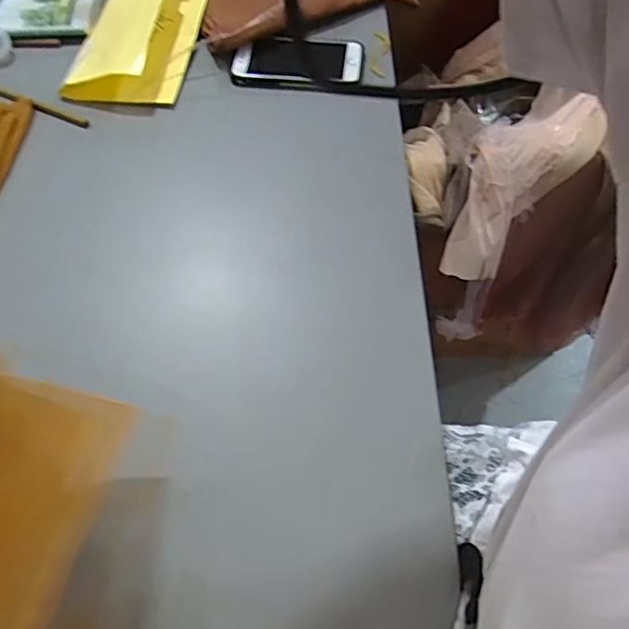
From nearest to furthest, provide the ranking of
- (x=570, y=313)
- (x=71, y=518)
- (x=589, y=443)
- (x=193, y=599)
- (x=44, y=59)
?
(x=589, y=443)
(x=71, y=518)
(x=193, y=599)
(x=44, y=59)
(x=570, y=313)

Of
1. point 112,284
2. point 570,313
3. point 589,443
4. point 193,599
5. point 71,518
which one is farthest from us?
point 570,313

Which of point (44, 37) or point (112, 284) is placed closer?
point (112, 284)

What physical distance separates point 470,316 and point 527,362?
0.286 m

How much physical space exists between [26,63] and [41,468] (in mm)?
474

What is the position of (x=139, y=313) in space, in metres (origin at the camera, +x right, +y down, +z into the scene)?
(-0.162, -0.002, 0.538)

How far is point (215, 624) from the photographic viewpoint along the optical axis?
0.389 metres

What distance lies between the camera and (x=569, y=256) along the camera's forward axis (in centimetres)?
79.3

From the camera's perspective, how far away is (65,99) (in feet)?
1.925

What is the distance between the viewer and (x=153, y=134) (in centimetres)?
57.5

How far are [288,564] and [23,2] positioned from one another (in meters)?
0.652

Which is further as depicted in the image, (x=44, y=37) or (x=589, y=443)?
(x=44, y=37)

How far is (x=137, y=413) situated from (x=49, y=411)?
0.177ft

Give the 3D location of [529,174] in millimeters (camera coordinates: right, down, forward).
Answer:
(257, -169, 687)

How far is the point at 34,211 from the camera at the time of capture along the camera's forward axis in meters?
0.533

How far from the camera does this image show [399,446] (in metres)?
0.454

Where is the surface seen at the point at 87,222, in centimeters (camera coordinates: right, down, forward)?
(-21.7, -8.9, 54.5)

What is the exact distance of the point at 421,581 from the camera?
1.330 ft

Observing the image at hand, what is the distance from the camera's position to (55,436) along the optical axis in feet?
1.188

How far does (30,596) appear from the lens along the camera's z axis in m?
0.318

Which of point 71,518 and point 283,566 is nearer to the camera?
point 71,518

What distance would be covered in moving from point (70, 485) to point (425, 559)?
0.773 ft

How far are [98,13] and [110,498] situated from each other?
54.2 cm
